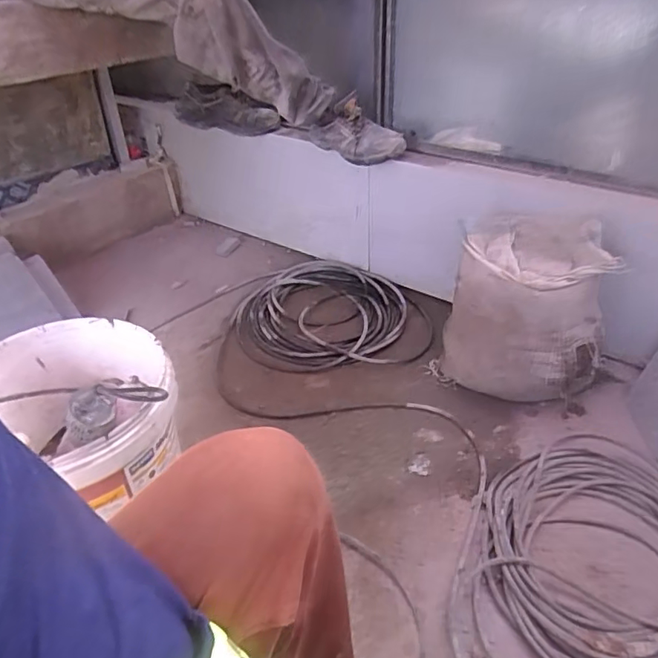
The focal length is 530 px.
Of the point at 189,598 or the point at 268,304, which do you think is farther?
the point at 268,304

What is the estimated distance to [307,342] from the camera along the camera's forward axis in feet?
4.111

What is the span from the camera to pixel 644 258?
1033 millimetres

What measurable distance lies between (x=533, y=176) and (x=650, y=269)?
12.32 inches

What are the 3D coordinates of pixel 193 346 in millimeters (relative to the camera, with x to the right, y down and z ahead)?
(-331, 43, 1302)

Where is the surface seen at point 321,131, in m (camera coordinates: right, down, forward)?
(-0.018, -0.491, 1.328)

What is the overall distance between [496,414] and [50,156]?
1.399m

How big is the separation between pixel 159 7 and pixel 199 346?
2.344 ft

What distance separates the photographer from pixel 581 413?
106.0 cm

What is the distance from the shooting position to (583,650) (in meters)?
0.706

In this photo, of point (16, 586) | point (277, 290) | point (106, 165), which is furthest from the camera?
point (106, 165)

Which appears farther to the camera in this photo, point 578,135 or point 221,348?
point 221,348

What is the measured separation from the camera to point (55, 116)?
1.498 meters

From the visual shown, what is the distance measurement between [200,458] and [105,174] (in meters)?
1.580

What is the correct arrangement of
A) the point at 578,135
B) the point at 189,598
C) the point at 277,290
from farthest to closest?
1. the point at 277,290
2. the point at 578,135
3. the point at 189,598

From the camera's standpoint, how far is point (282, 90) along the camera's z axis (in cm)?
120.5

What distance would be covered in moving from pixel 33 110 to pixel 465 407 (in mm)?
1380

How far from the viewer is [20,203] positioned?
4.927 ft

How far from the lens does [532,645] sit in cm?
72.1

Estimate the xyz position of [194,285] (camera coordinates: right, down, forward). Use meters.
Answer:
(-0.400, -0.130, 1.592)

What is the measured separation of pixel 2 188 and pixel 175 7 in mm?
836

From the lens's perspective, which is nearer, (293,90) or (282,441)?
(282,441)

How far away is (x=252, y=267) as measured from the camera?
1.569m
